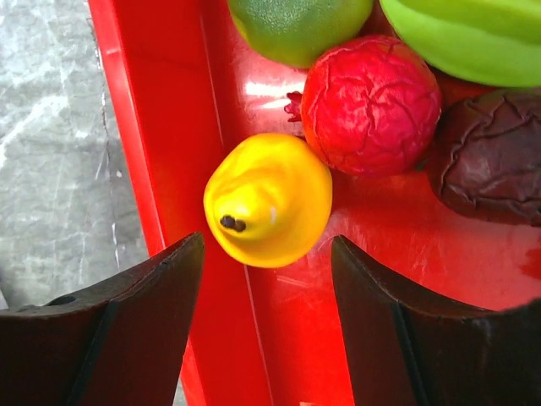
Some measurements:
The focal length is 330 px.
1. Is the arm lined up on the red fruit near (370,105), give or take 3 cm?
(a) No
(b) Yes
a
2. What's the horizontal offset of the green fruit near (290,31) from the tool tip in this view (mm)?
11 mm to the right.
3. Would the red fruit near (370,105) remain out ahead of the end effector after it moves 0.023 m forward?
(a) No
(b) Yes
b
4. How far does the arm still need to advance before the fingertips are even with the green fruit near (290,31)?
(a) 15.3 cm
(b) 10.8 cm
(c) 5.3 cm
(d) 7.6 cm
d
